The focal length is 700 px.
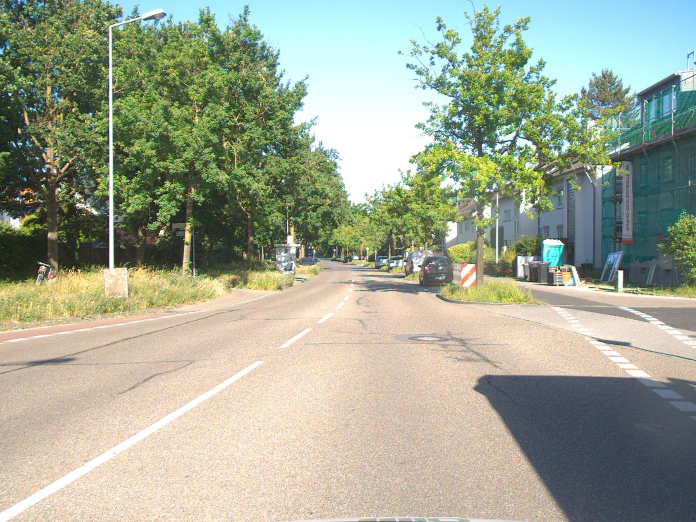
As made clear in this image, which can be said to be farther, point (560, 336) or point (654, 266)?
point (654, 266)

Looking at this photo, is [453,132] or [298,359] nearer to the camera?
[298,359]

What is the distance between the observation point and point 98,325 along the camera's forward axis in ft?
57.4

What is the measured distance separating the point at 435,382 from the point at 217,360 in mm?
3583

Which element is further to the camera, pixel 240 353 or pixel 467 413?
pixel 240 353

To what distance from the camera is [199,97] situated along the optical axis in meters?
28.4

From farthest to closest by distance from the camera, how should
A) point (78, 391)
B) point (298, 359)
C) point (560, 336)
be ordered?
point (560, 336) → point (298, 359) → point (78, 391)

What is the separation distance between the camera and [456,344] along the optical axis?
12.3 metres

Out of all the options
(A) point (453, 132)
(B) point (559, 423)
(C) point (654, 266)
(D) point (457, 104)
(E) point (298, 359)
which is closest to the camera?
(B) point (559, 423)

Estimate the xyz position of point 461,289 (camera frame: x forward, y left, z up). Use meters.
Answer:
(24.86, -4.04, -0.95)

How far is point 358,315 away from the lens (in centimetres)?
1841

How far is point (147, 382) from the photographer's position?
8.93 meters

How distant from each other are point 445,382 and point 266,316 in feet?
32.9

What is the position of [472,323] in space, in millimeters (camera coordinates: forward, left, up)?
(16147, -2878, -1379)

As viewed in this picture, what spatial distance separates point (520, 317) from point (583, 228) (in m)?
31.5

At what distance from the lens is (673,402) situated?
7553mm

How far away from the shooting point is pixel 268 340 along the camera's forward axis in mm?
12863

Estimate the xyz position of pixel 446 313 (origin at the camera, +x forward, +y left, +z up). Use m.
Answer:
(18.94, -2.68, -1.37)

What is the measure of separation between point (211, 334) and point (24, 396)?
20.1ft

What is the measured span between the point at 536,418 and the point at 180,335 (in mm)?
9034

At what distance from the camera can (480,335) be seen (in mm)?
13677

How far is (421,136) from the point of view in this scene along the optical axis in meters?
25.1

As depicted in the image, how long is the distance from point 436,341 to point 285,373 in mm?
4317
